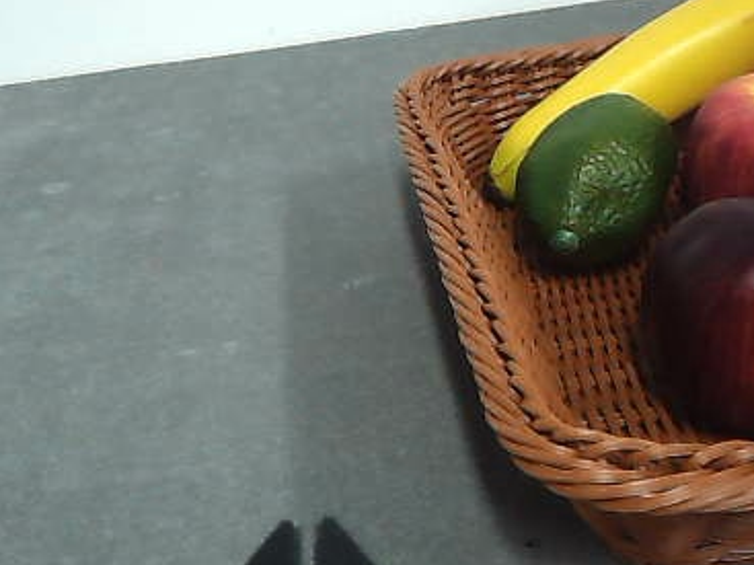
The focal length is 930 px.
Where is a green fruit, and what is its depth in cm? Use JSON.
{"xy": [596, 169], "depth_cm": 34.2}
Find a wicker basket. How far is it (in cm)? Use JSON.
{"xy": [685, 502], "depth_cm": 20.3}
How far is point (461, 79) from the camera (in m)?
0.441
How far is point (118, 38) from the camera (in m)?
0.696
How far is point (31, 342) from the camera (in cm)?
39.5
